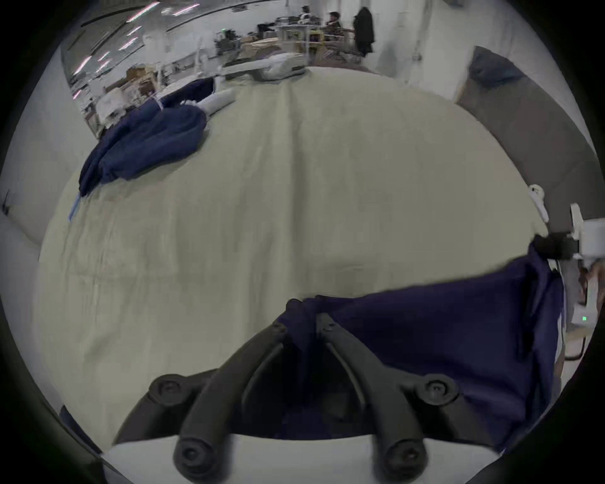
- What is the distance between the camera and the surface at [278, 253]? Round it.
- ~6 inches.
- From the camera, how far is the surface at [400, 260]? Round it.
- ~6 inches.
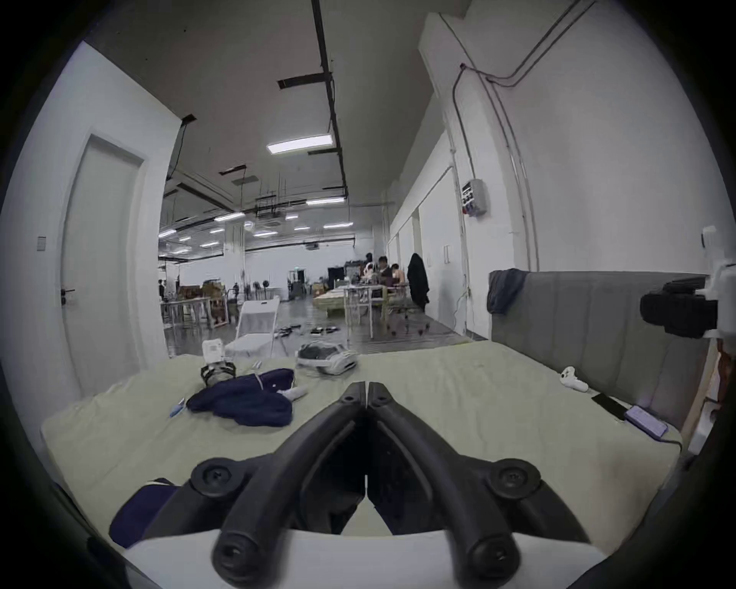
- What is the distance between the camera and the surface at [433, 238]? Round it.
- ~147 inches.
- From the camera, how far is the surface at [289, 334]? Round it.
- ~142 inches.
